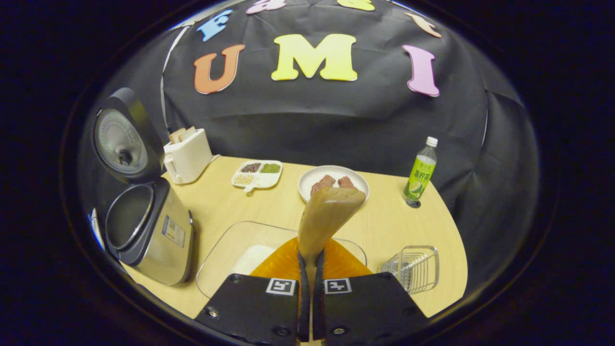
When the wooden spoon seen at (326, 216) and the surface at (271, 124) are compared by camera distance, the farther is the surface at (271, 124).
When the surface at (348, 183) and the rice tray seen at (226, 250) are compared by camera distance, the farther is the surface at (348, 183).
When the surface at (227, 265) and the surface at (266, 123) are compared by camera distance, the farther is the surface at (266, 123).
